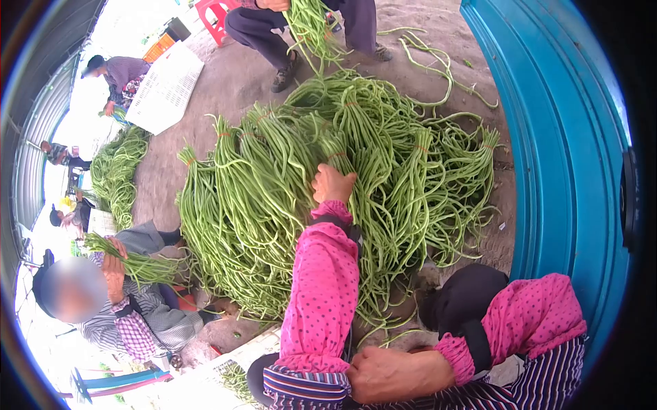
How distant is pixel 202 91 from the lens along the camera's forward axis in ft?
3.606

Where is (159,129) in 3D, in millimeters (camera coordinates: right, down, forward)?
(-1123, -507, 1135)

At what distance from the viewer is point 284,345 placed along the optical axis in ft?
0.673

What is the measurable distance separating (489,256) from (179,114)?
5.729ft

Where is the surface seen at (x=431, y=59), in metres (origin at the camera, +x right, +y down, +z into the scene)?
(0.528, -0.643, 0.691)

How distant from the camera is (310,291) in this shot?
0.821 feet

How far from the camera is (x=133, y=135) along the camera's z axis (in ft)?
3.919

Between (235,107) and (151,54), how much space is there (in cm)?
197.8

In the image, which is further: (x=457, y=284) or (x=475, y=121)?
(x=475, y=121)

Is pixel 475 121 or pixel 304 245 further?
pixel 475 121

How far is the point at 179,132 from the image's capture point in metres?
1.099

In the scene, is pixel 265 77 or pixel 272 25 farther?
pixel 265 77

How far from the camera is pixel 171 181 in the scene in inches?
41.89

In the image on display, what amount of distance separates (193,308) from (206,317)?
24.1 centimetres

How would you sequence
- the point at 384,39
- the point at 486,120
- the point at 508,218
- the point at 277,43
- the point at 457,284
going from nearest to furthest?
1. the point at 457,284
2. the point at 508,218
3. the point at 486,120
4. the point at 277,43
5. the point at 384,39

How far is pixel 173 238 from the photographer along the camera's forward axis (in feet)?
2.639

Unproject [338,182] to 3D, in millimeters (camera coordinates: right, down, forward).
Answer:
(44, -35, 413)

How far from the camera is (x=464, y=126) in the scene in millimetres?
606

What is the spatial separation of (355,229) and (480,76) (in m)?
0.927

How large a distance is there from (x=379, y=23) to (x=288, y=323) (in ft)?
4.405

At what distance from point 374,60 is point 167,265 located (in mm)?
1198

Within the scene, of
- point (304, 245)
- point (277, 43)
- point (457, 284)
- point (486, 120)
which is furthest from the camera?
point (277, 43)

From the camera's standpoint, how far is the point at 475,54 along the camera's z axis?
62.1cm
